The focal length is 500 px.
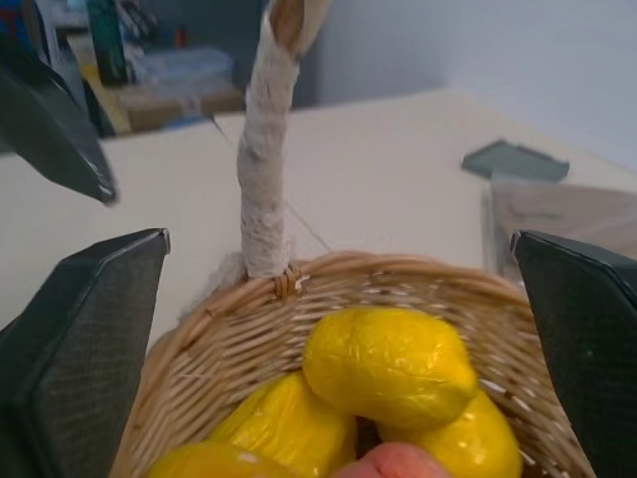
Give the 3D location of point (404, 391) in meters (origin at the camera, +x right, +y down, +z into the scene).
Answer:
(0.034, 0.061, 0.206)

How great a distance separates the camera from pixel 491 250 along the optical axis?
452mm

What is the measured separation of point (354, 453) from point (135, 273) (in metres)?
0.17

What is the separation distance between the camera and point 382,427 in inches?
8.77

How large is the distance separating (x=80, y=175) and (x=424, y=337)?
147 mm

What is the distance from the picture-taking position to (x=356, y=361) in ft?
0.70

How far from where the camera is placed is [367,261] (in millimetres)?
242

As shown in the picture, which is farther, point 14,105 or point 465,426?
point 465,426

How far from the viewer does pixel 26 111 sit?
0.13 m

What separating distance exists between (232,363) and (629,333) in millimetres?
174

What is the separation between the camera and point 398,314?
224 mm

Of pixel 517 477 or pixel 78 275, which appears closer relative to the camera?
pixel 78 275

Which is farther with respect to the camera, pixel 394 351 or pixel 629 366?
pixel 394 351

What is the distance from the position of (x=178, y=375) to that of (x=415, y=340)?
96 mm

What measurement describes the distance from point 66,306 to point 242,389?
0.567 ft

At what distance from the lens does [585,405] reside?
0.08 m

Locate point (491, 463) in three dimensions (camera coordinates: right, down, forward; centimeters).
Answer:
(6.9, 9.0, 20.7)

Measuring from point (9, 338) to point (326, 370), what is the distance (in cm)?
17.1

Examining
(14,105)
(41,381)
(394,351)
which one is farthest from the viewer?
(394,351)

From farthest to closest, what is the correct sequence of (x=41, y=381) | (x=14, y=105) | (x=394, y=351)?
(x=394, y=351) > (x=14, y=105) > (x=41, y=381)

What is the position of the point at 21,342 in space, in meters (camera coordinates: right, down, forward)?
(-0.036, 0.012, 0.059)

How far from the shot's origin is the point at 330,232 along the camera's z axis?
1.530 feet

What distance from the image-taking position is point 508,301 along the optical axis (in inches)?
9.61
